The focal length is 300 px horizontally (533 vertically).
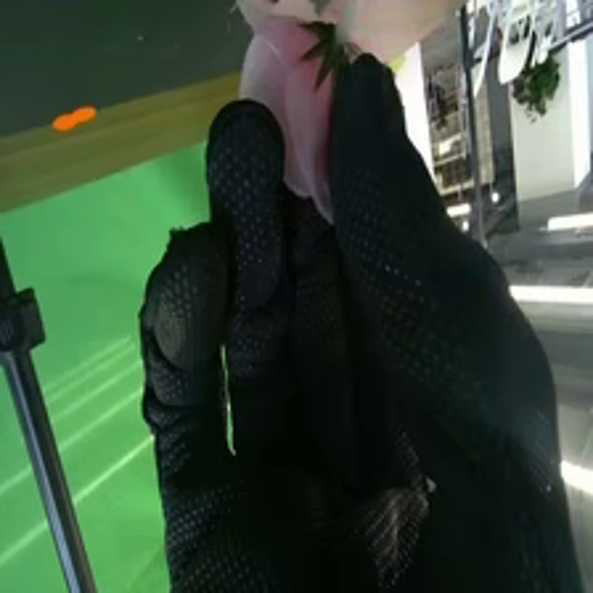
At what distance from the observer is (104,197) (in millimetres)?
967

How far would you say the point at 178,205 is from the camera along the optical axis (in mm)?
1089

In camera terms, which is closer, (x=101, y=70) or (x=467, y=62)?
(x=101, y=70)

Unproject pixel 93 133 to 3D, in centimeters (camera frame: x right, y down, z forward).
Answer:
(-13.9, -6.1, 20.1)

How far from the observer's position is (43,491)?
0.278 metres

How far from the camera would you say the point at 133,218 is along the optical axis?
3.324ft

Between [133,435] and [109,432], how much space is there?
7.1 centimetres

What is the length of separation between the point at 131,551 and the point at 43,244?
619 mm

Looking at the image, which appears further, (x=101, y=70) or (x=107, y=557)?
(x=107, y=557)

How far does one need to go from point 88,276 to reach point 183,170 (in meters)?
0.366

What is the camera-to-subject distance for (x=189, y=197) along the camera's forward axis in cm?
110.8

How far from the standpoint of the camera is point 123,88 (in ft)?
0.573

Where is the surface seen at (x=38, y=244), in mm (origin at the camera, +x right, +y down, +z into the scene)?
(-781, -83, 886)

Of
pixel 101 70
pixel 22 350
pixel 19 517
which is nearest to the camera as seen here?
pixel 101 70

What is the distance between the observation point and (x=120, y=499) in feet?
3.253

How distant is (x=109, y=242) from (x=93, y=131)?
0.921m

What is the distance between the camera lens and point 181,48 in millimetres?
171
